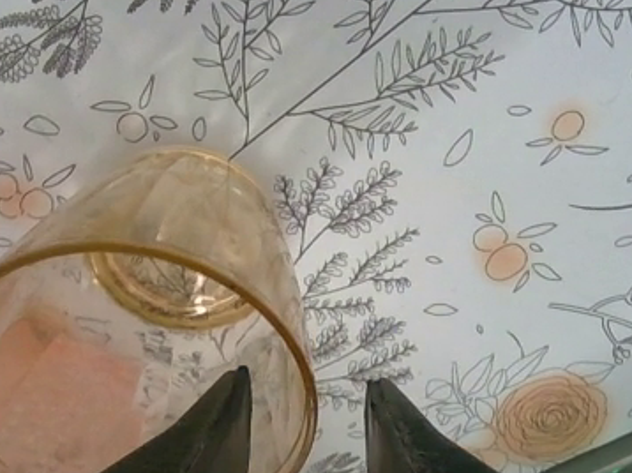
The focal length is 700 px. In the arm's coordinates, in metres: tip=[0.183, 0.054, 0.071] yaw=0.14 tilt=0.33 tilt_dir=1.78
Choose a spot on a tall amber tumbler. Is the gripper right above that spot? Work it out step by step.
Tall amber tumbler: at (154, 286)
Going straight down, the gripper lands at: (316, 256)
Offset right in the picture ≈ -0.048 m
Offset up in the picture ≈ -0.009 m
Picture right, in the arm's axes = (cos(yaw), sin(yaw)) = (cos(0.14), sin(0.14)) = (0.990, 0.140)
Picture up, in the arm's axes = (-sin(yaw), cos(yaw)) = (-0.140, 0.990)
Move = offset right * picture right + offset up * picture up = -0.048 * (0.990, 0.140) + (-0.009) * (-0.140, 0.990) = (-0.046, -0.016) m
New position = tip + move = (0.183, 0.054) + (-0.046, -0.016) = (0.137, 0.038) m
Length of the move = sqrt((-0.046)^2 + (-0.016)^2) = 0.049 m
Lined up (within 0.02 m)? 0.049 >= 0.02, so no
